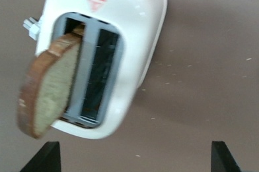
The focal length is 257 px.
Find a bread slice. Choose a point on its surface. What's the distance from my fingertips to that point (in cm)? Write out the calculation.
Where the fingertips would meet: pixel (136, 146), depth ≈ 16.4 cm
Bread slice: pixel (48, 86), depth ≈ 25.9 cm
Ahead = object depth − fingertip depth = 25.9 − 16.4 = 9.5 cm
Right of the fingertips ≈ -9.6 cm
Down from the fingertips ≈ -2.5 cm
Straight-line distance = √(ahead² + right² + down²) = √(9.5² + (-9.6)² + (-2.5)²) = 13.7 cm
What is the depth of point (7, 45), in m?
0.506
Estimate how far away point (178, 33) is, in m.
0.452
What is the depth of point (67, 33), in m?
0.306
